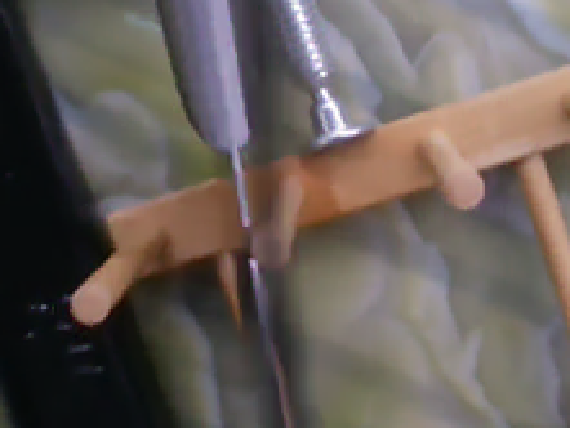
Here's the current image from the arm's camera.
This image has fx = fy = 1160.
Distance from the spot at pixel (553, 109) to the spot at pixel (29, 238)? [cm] 16.1 cm
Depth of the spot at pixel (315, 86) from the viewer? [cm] 34.1 cm
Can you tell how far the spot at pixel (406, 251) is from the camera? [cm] 36.5 cm
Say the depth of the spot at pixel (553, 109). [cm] 34.2 cm
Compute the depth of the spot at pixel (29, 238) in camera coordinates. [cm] 35.4 cm
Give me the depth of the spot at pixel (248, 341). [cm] 36.9 cm
